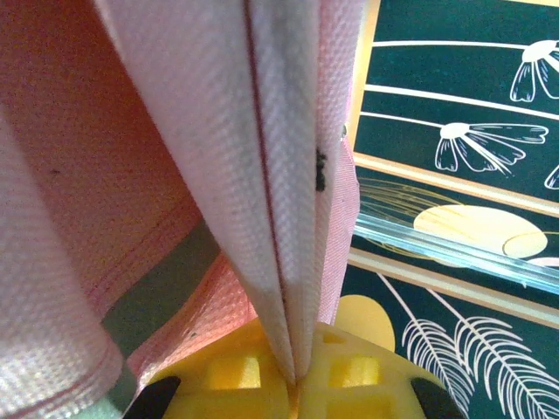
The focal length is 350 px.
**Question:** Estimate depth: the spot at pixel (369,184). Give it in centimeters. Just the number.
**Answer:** 70.4

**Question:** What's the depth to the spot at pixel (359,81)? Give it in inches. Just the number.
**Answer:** 18.4

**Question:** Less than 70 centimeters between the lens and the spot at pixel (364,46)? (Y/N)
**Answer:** Y.

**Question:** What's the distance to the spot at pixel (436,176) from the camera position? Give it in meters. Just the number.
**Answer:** 0.600

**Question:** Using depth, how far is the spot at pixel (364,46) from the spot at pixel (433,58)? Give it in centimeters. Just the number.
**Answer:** 8.1

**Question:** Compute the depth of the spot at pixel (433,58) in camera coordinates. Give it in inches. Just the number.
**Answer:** 15.6

